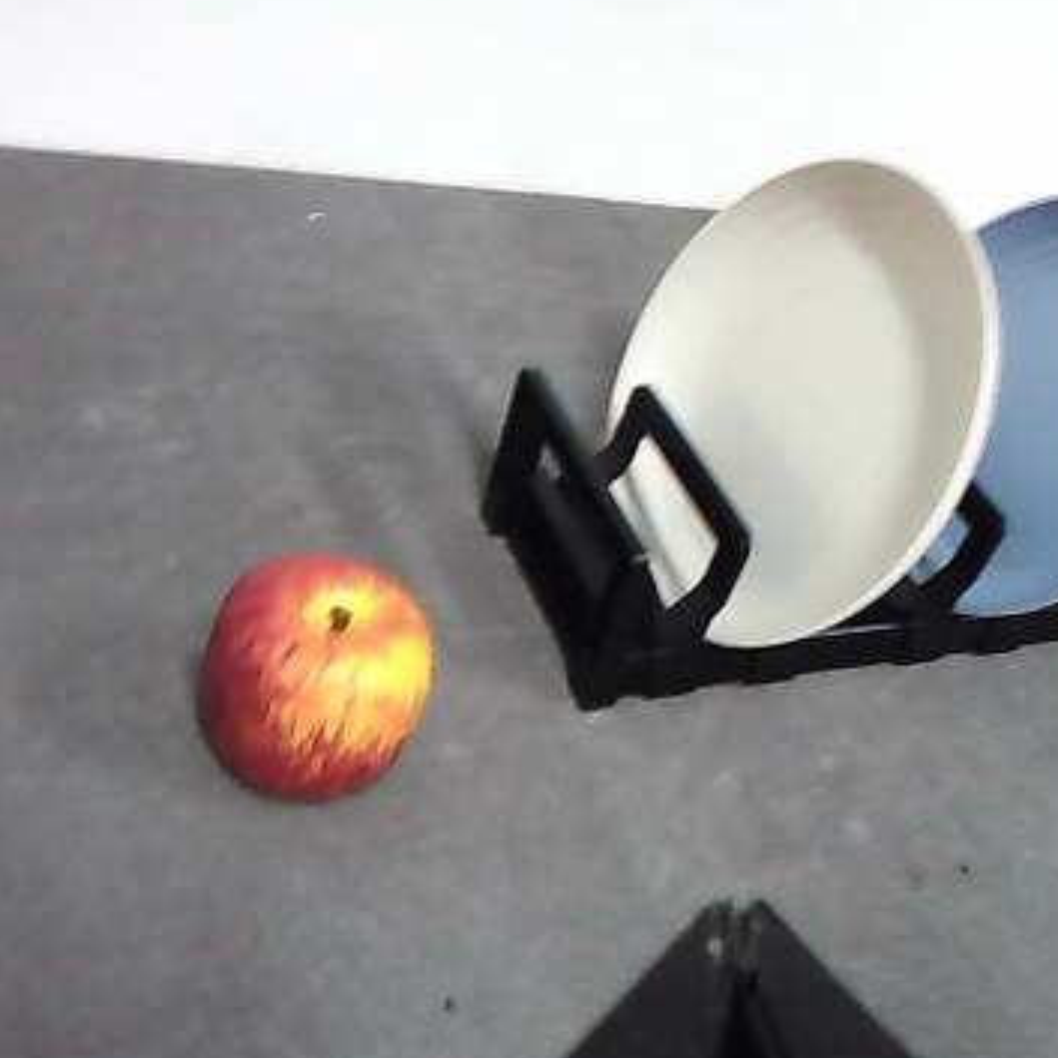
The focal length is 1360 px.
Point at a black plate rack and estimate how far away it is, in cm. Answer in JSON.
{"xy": [630, 642], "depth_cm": 52.9}
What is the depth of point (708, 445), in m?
0.603
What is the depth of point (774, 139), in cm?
88.1
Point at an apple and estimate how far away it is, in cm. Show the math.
Position in the image: (316, 669)
Opposite edges: (275, 795), (353, 562)
Apparent span = sqrt((353 - 275)^2 + (795 - 562)^2) = 246 px
Real span: about 8.0 cm
Depth = focal length * real span / apparent span = 1360 * 8.0 / 246 = 44.2 cm
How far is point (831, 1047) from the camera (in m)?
0.099
